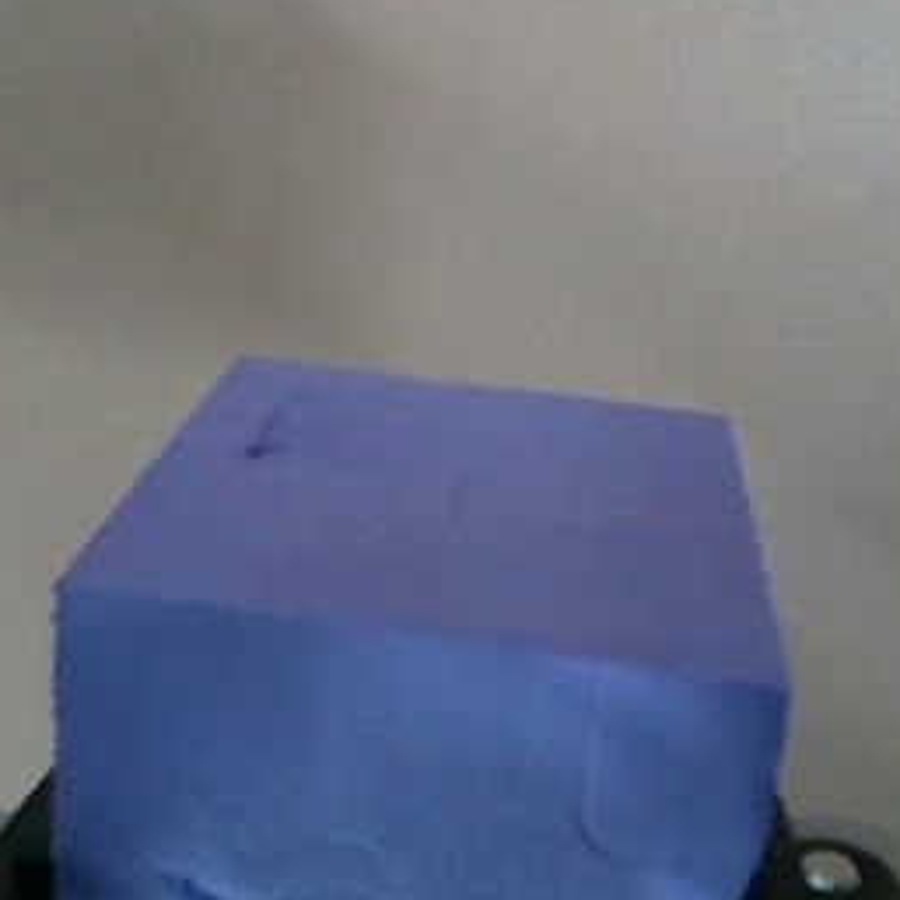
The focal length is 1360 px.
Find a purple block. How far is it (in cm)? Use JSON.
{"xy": [421, 663], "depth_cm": 10.5}
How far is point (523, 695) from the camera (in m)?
0.10
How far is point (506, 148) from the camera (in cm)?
26.2
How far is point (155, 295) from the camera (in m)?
0.27
